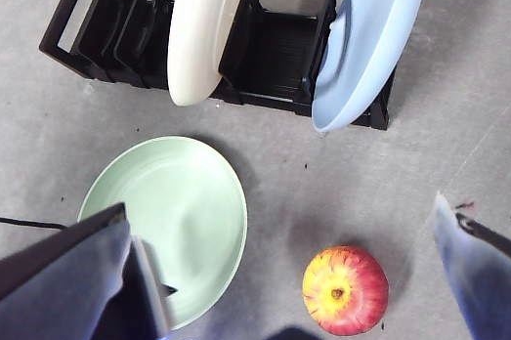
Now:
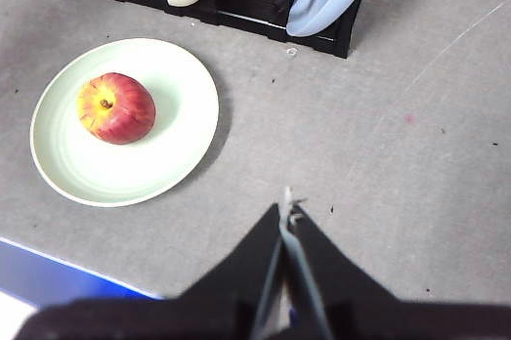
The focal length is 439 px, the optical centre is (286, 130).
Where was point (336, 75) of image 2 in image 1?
[376, 153]
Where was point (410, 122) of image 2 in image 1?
[470, 209]
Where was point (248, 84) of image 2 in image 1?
[279, 172]
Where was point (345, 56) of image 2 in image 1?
[385, 127]
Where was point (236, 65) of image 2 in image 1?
[265, 151]
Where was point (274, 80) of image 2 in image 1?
[306, 165]
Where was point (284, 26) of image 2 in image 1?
[310, 108]
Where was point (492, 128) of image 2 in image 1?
out of view
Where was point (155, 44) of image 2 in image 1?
[180, 140]
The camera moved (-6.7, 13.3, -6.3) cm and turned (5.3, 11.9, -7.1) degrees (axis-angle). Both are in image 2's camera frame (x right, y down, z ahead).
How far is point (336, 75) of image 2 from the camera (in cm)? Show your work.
Same point in image 1: (376, 153)
Lens distortion: small
With the camera's turn undone = (376, 153) rotated by (-5.3, -11.9, 7.1) degrees = (278, 198)
Shift in y = 198 − 75 = 123 px
Pixels from centre = 198 − 130 = 68 px
Depth = (focal length × move down − pixels from centre × move ahead) / shift = (439 × 13.3 − 68 × (-6.3)) / 123 = (5838.7 − (-428.4)) / 123 = 6267.1 / 123 = 51.0 cm
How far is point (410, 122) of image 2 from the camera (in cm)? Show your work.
Same point in image 1: (470, 209)
Lens distortion: small
With the camera's turn undone = (470, 209) rotated by (-5.3, -11.9, 7.1) degrees = (360, 262)
Shift in y = 262 − 122 = 140 px
Pixels from centre = 262 − 130 = 132 px
Depth = (focal length × move down − pixels from centre × move ahead) / shift = (439 × 13.3 − 132 × (-6.3)) / 140 = (5838.7 − (-831.6)) / 140 = 6670.3 / 140 = 47.6 cm
